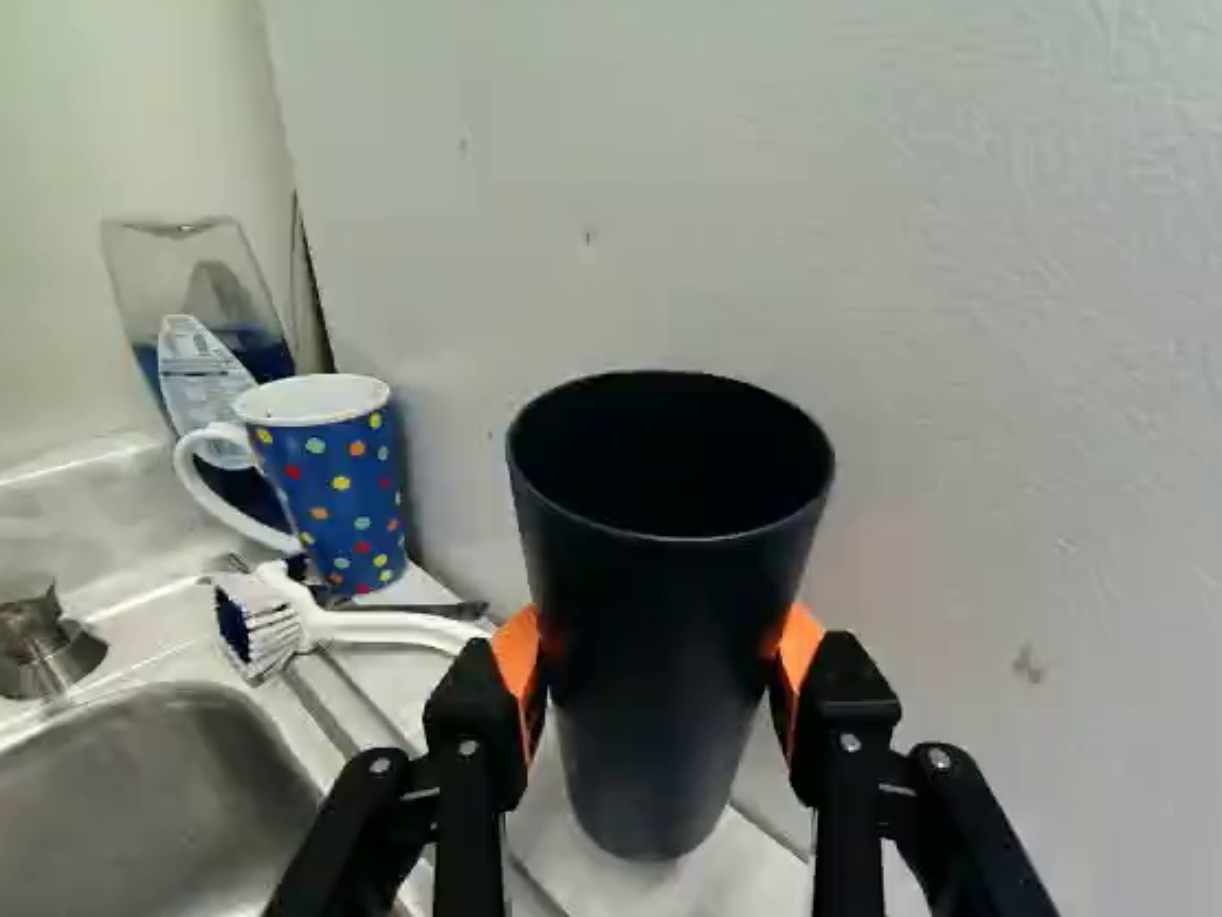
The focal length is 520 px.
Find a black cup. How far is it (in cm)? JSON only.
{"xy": [669, 487], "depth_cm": 17.8}
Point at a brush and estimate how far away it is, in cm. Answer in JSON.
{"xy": [273, 619], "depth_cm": 30.5}
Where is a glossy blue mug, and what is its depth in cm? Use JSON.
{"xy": [317, 432], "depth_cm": 31.0}
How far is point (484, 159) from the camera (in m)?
0.231
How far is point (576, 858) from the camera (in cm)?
25.1
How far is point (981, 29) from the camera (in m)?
0.121
